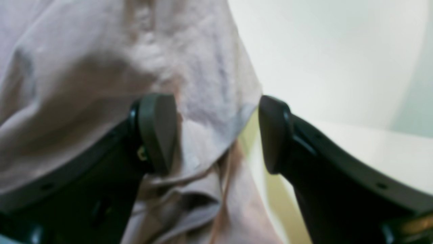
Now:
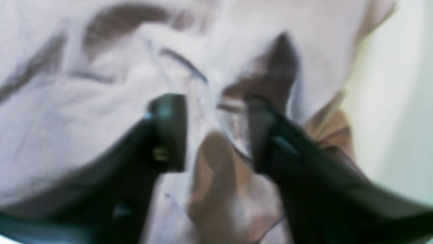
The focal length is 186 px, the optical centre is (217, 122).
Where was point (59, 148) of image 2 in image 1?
out of view
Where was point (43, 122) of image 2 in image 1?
out of view
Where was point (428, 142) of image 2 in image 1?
out of view
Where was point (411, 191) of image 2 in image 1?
out of view
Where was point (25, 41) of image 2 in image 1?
out of view
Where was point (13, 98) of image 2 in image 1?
out of view
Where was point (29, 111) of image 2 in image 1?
out of view
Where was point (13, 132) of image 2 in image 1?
out of view
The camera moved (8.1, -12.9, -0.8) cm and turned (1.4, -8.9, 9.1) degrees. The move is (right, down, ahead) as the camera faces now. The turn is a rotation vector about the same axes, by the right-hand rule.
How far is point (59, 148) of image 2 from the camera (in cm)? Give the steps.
In image 1: out of view, so can't triangulate
Depth ≈ 16.3 cm
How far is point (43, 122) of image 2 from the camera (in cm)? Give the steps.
In image 1: out of view, so can't triangulate
Depth ≈ 16.9 cm
